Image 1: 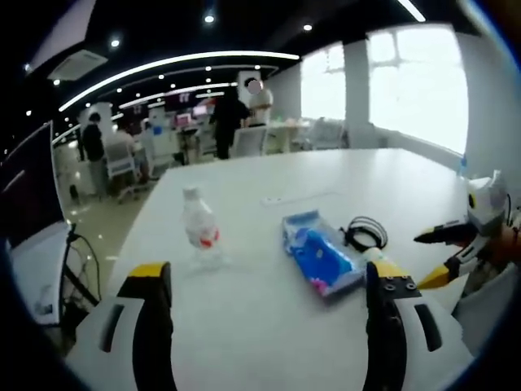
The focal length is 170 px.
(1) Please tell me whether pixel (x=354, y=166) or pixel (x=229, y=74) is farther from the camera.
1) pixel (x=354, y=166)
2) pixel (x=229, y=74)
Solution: 2
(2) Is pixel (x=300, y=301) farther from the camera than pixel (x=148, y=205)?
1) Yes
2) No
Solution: 2
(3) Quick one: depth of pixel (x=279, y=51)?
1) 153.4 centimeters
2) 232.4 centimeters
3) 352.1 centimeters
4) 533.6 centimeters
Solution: 3
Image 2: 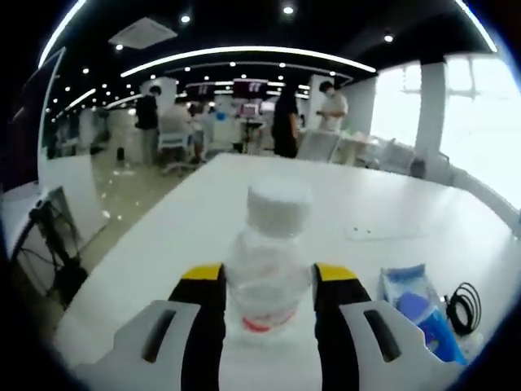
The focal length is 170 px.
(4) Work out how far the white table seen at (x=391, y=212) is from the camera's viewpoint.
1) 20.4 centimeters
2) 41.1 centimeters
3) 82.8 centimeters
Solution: 2
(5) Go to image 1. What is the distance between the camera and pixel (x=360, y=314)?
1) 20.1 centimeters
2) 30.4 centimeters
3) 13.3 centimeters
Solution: 1
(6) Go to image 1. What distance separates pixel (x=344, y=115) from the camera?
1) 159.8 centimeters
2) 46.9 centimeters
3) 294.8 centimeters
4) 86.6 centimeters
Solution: 3
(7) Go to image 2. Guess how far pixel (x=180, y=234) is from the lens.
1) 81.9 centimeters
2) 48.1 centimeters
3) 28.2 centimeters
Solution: 3
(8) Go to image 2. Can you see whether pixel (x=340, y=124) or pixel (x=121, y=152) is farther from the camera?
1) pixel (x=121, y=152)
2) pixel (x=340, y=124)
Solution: 1
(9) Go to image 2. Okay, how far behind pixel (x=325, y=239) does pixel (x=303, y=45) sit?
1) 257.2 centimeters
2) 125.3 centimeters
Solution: 1
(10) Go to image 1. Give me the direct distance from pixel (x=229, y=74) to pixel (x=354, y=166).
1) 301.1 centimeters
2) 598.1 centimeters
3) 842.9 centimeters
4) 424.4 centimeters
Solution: 2
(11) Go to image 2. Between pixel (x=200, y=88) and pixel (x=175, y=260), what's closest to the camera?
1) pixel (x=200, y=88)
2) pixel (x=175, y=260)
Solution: 2
